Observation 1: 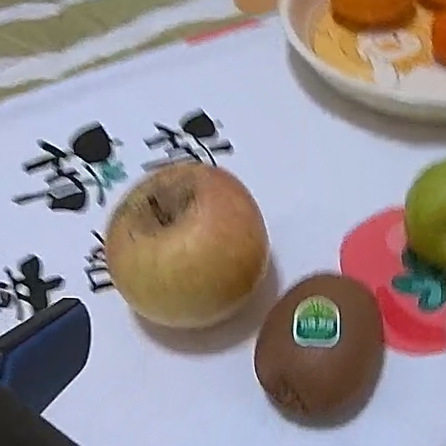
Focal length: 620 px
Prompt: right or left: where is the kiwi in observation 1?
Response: right

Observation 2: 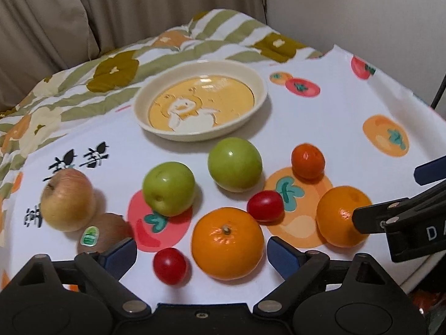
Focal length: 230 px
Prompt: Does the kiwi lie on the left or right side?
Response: left

